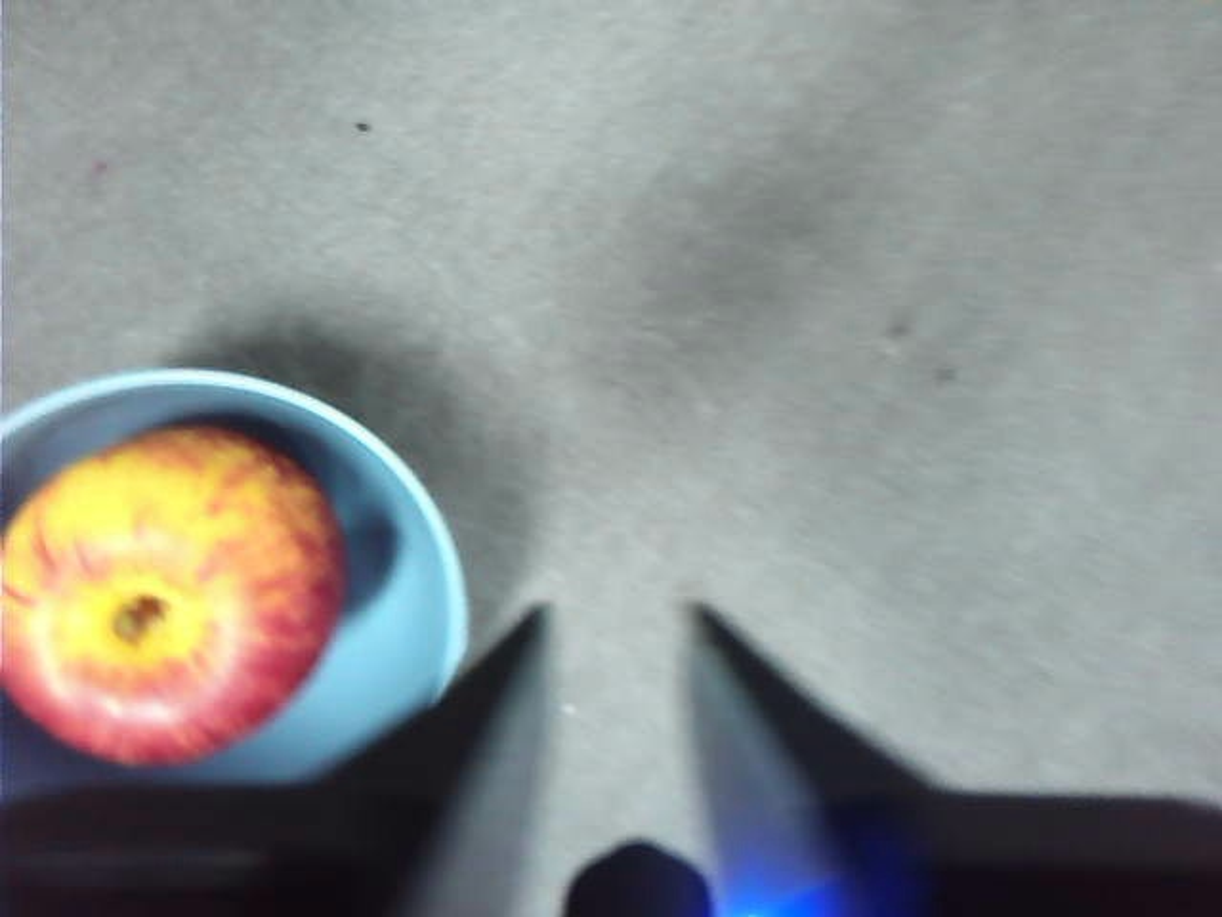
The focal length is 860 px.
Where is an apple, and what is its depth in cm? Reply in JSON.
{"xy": [176, 574], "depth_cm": 17.8}
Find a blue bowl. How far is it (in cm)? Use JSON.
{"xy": [392, 658], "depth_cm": 23.7}
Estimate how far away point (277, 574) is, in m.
0.186
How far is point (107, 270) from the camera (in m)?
0.230
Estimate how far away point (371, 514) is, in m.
0.244
